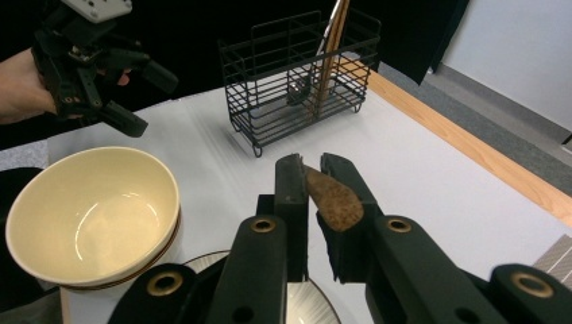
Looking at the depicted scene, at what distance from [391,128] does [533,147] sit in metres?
1.38

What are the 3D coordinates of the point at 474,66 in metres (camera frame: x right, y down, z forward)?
(1.056, -0.528, 1.625)

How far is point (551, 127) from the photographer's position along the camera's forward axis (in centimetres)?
141.0

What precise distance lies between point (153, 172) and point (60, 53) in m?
0.14

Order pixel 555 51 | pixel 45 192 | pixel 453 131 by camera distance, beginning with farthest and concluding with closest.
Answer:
pixel 555 51
pixel 453 131
pixel 45 192

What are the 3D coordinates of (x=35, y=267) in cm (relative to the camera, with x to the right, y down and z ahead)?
(-17.7, 7.6, 20.6)

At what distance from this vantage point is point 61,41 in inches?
10.87

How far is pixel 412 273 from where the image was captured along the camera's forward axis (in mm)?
55

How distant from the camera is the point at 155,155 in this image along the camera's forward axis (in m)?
0.41

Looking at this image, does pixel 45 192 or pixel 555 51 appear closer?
pixel 45 192

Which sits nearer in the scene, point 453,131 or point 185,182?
point 185,182

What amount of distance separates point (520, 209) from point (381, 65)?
172.8 centimetres

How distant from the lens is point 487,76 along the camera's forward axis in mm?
1584

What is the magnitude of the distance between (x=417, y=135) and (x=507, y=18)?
1444 millimetres

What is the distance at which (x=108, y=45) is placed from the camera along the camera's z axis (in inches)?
12.56

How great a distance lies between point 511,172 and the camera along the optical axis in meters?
0.43

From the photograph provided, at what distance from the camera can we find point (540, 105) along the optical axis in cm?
142.7
